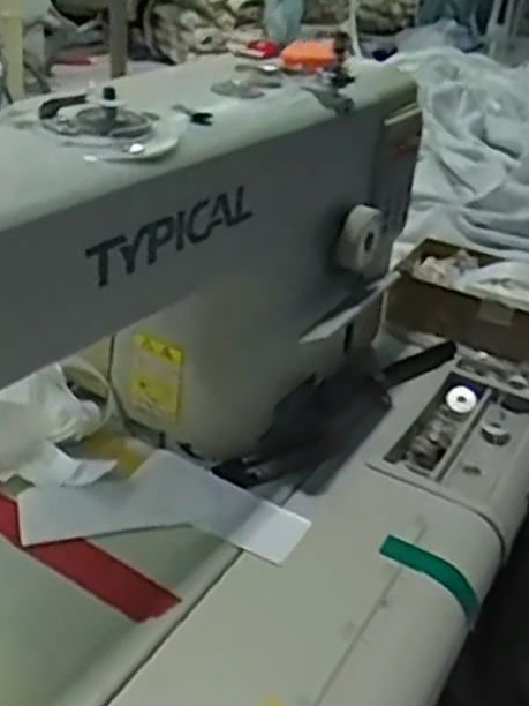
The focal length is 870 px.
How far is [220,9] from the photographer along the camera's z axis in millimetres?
1430

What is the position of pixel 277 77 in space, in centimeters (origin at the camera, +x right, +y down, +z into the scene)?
(0.7, -16.0, 50.0)

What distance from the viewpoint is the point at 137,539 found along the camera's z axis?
0.481 meters

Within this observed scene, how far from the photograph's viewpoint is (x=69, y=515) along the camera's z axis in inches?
19.40

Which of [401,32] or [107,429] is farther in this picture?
[401,32]

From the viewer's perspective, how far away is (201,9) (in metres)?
1.451

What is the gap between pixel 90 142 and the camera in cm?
36.6

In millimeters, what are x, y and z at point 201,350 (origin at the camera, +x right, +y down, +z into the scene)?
(-37, -2, 516)

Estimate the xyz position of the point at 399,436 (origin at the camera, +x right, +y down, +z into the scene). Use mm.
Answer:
(89, 55, 582)

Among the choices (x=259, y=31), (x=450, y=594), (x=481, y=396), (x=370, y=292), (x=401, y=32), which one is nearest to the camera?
(x=450, y=594)

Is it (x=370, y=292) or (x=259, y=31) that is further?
(x=259, y=31)

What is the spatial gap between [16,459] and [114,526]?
0.070m

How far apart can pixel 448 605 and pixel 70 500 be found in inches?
8.38

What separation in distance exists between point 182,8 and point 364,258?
3.617ft

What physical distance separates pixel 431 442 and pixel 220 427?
0.480 ft

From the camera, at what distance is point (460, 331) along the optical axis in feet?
2.249

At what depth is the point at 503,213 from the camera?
0.907 metres

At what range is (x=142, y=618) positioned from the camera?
435 mm

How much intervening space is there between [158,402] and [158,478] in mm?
49

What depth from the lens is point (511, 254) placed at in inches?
35.35

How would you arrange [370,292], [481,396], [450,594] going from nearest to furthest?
[450,594]
[370,292]
[481,396]

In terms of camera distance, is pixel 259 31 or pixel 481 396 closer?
pixel 481 396

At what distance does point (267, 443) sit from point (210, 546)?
90 mm
